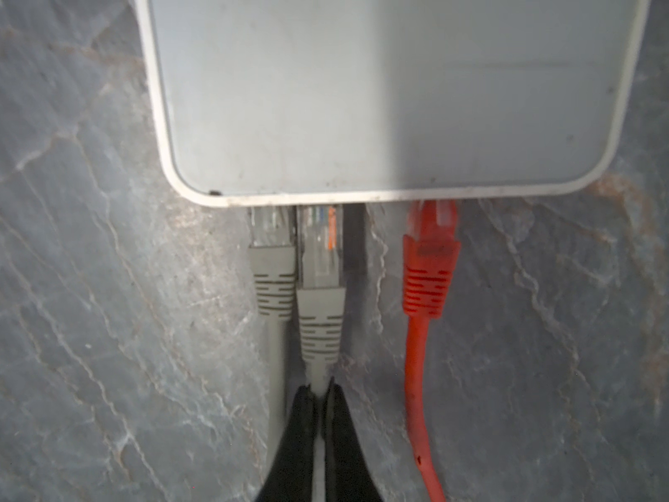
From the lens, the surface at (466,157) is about 3 in away.
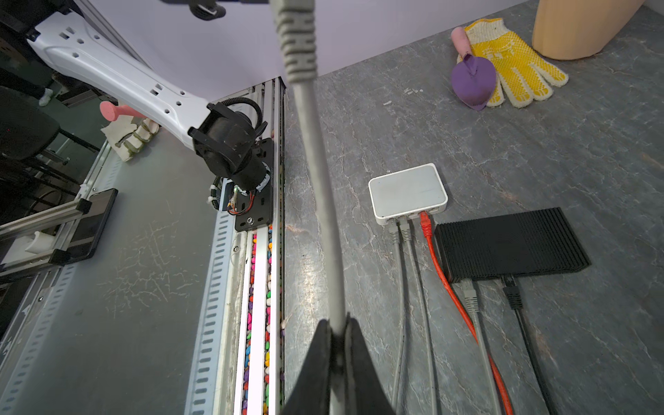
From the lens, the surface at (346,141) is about 18 in away.
